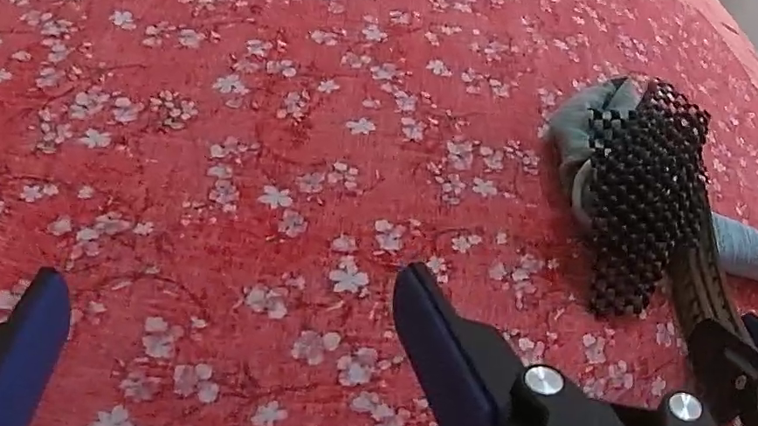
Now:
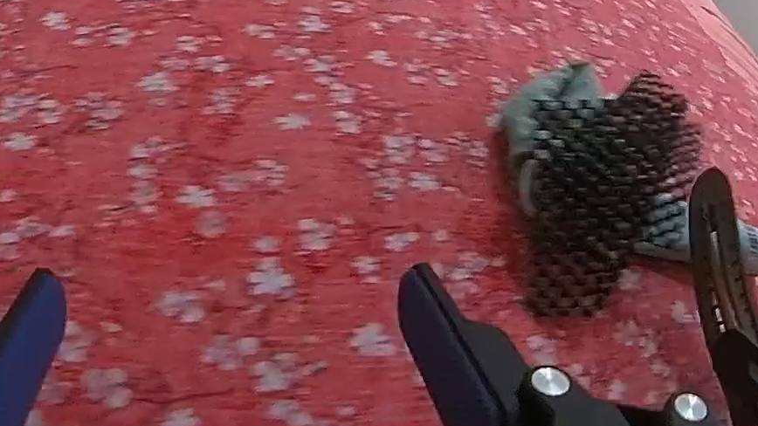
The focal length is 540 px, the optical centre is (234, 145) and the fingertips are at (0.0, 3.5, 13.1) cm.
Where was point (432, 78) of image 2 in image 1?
[486, 88]
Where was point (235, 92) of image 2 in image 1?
[305, 97]
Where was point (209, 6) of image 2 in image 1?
[273, 12]
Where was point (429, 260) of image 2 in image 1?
[490, 261]
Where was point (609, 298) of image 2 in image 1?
[652, 300]
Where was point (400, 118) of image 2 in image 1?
[459, 126]
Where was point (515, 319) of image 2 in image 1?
[568, 318]
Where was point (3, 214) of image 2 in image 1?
[82, 210]
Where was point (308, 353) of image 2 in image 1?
[385, 349]
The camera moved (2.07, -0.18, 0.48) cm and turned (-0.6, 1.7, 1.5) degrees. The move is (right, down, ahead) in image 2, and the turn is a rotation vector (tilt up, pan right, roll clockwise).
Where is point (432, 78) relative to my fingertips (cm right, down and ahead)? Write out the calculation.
Match in image 1: (486, 88)
Lens distortion: too large to triangulate
Depth by eye ≈ 22.8 cm
Right of the camera ≈ 8.9 cm
Down from the camera ≈ -3.0 cm
Offset = (right, down, depth) - fingertips = (8.9, -3.0, 22.8) - (0.0, 3.5, 13.1) = (8.9, -6.5, 9.7) cm
Between the fingers? no
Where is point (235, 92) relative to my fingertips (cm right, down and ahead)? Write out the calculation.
Match in image 1: (305, 97)
Lens distortion: small
With the camera's turn undone = (305, 97) rotated by (0.6, -1.7, -1.5) degrees = (287, 90)
Disparity in x = 287 - 235 = 52 px
Pixels from centre = 287 - 234 = 53 px
Depth = (focal length * move right - pixels from centre * move ahead) / disparity = (540 * 2.07 - 53 * 0.48) / 52 = (1117.8 - 25.44) / 52 = 1092.36 / 52 = 21.0 cm
Right of the camera = (x - centre x) * depth / focal length = (235 - 234) * 21.0 / 540 = 0.0 cm
Down from the camera = (y - centre y) * depth / focal length = (92 - 145) * 21.0 / 540 = -2.1 cm
Offset = (right, down, depth) - fingertips = (0.0, -2.1, 21.0) - (0.0, 3.5, 13.1) = (0.0, -5.6, 7.9) cm
Between the fingers? no
